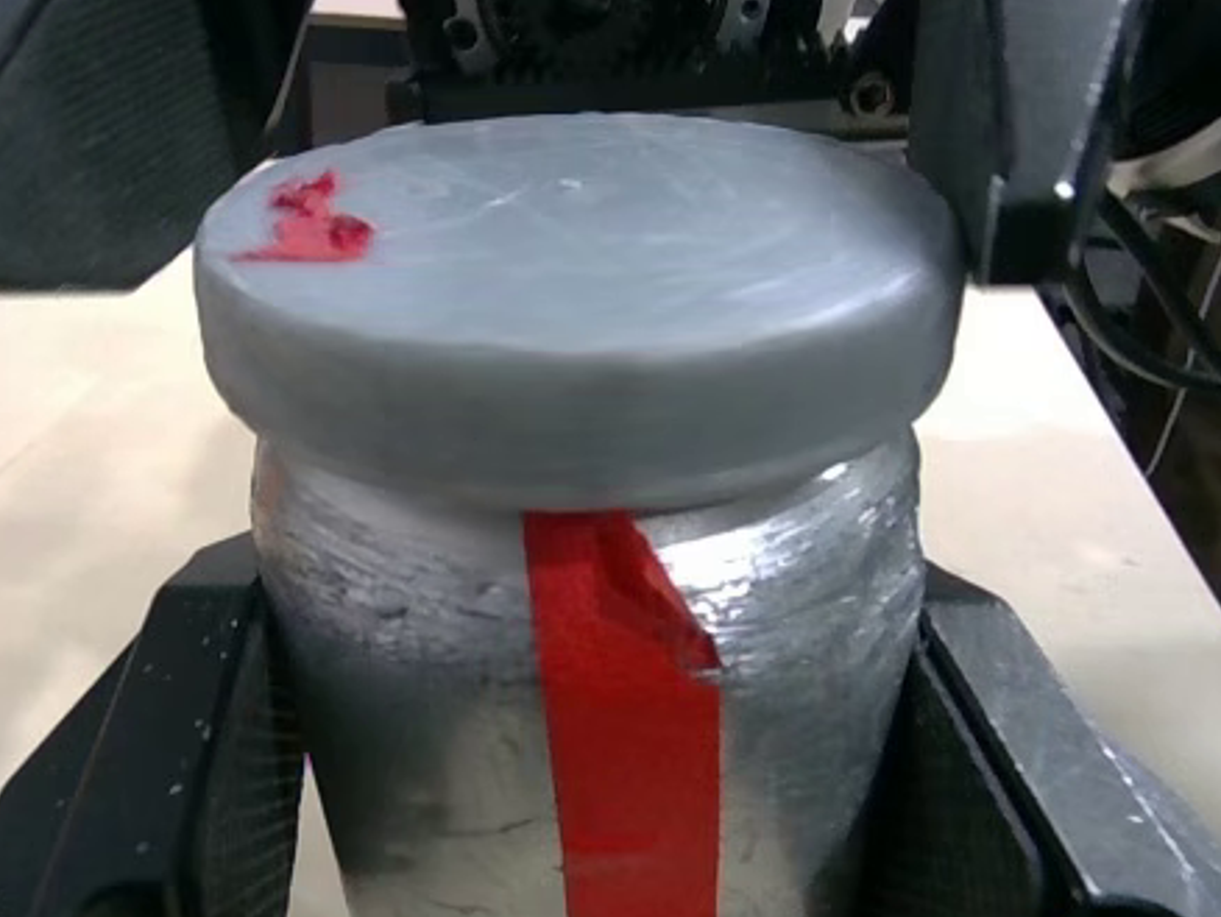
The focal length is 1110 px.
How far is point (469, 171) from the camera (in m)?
0.08
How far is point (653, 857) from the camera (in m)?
0.07
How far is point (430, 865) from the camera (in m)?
0.07
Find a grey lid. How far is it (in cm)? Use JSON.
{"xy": [600, 310], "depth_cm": 6.0}
